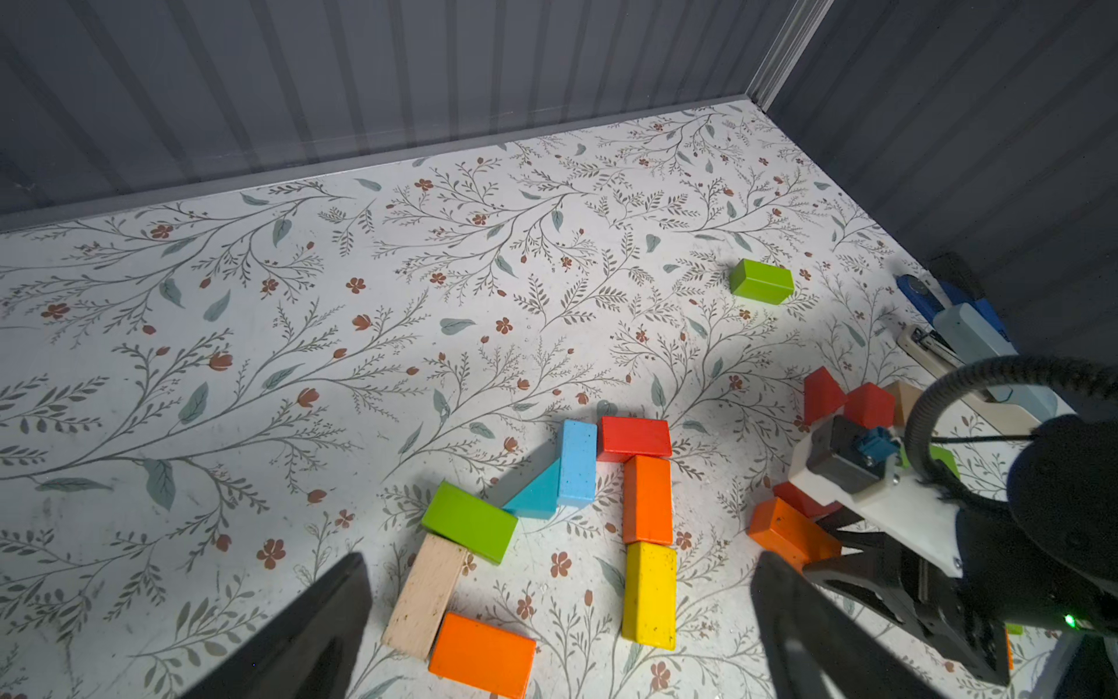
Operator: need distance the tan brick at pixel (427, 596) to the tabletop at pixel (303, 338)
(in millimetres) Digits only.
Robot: 222
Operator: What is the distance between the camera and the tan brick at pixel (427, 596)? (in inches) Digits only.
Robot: 9.5
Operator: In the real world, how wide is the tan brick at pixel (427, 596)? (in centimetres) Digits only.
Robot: 3.0
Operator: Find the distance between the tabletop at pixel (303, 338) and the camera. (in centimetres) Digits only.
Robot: 33.2
